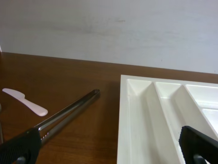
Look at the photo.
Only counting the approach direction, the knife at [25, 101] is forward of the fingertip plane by 0.242m.
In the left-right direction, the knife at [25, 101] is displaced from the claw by 0.220m left.
